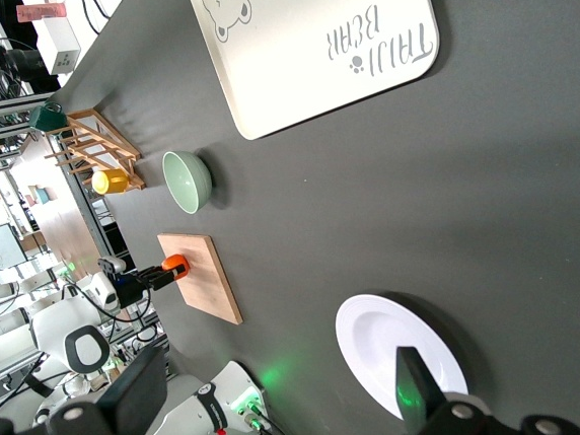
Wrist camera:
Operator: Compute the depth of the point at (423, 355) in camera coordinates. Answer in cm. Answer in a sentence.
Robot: Relative to the camera, the point at (423, 355) sits at a depth of 54.2 centimetres.
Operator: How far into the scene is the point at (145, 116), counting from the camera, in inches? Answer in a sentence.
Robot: In this image, the depth of the point at (145, 116) is roughly 37.3 inches.
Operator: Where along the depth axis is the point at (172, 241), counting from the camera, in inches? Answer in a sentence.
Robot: The point at (172, 241) lies at roughly 43.4 inches from the camera.
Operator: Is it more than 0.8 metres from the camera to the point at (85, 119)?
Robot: yes
